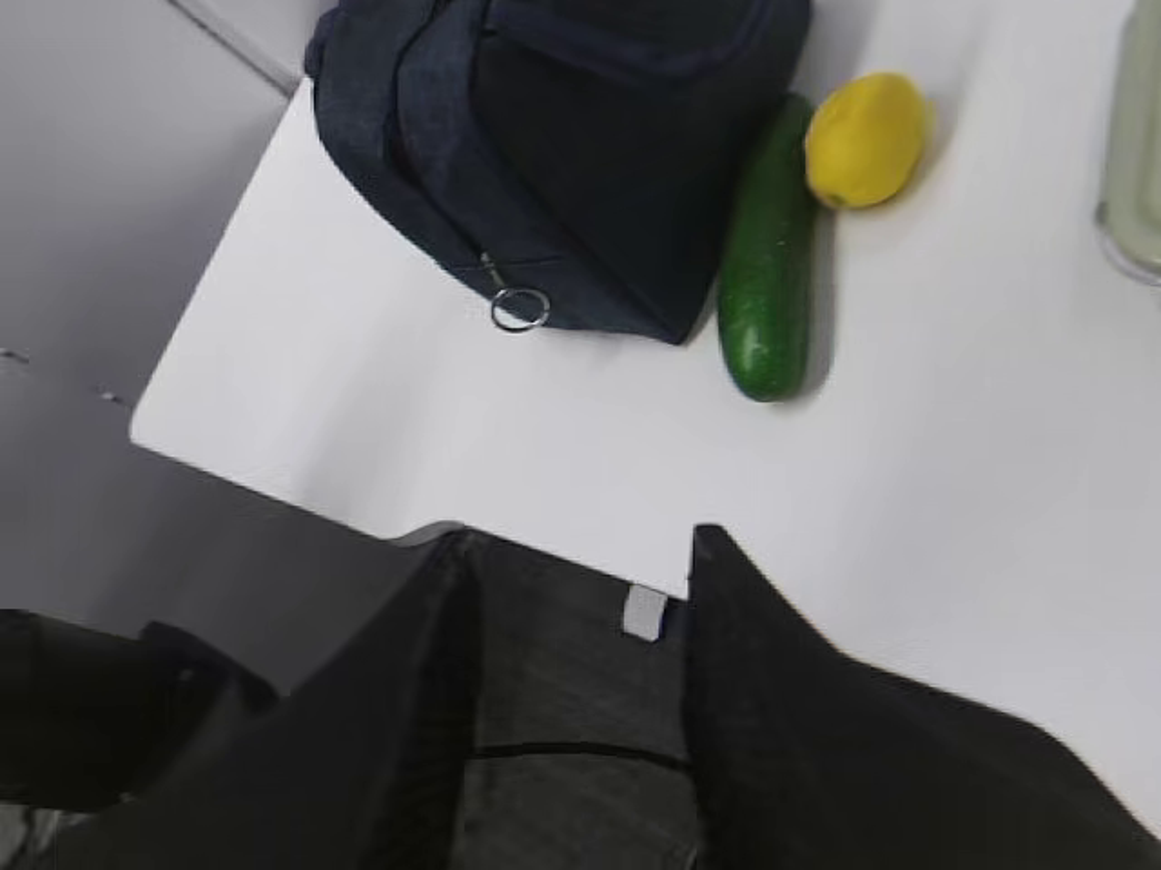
### What's the minimum gripper opening that fits around the dark green cucumber in cm? A rough figure will do. Don't use digits.
Four centimetres

### distance camera the dark green cucumber
(in cm) A rough figure will do. Don't use digits.
Forty-one centimetres

### To grasp the lemon, what opening width is needed in cm? A rough figure will do. Don't use digits.
Five centimetres

